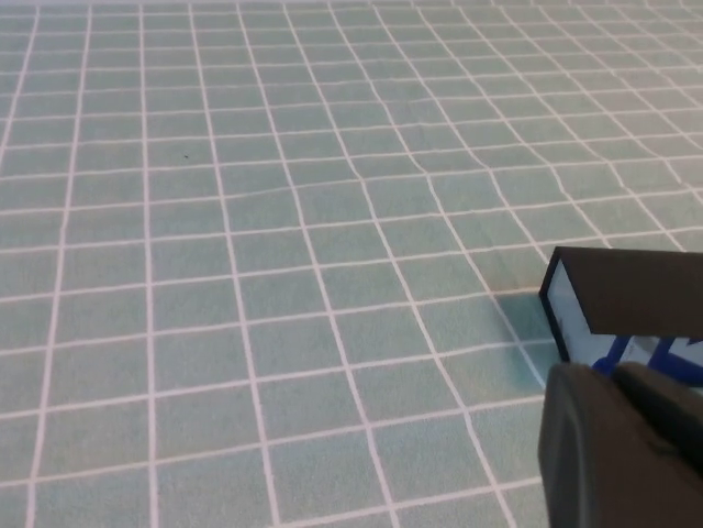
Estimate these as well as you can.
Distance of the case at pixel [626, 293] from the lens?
Somewhere near 33.2 cm.

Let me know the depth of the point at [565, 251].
35.5 cm or so.

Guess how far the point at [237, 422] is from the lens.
Looks like 30.6 cm.

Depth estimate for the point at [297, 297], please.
It's roughly 37.2 cm from the lens.

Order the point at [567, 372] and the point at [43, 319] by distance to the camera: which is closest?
The point at [567, 372] is nearer.

